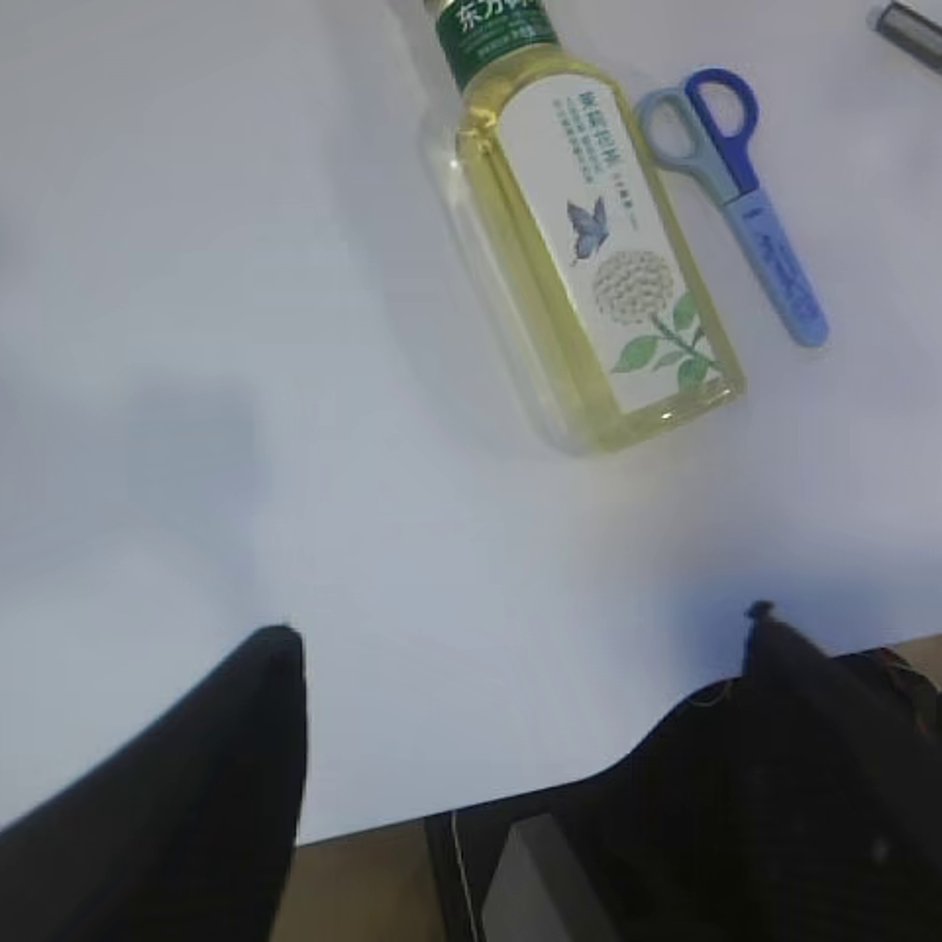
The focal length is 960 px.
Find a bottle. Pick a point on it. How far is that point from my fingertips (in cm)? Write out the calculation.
Where the fingertips would meet: at (523, 692), depth ≈ 12.0 cm
Bottle: at (585, 236), depth ≈ 33.0 cm
Ahead = object depth − fingertip depth = 33.0 − 12.0 = 21.0 cm
Right of the fingertips ≈ 2.5 cm
Down from the fingertips ≈ -10.1 cm
Straight-line distance = √(ahead² + right² + down²) = √(21.0² + 2.5² + (-10.1)²) = 23.4 cm
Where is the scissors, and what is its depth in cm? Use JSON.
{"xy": [721, 165], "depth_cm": 39.7}
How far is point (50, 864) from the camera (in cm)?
7.0
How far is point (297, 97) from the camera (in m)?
0.39
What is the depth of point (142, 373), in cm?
36.8
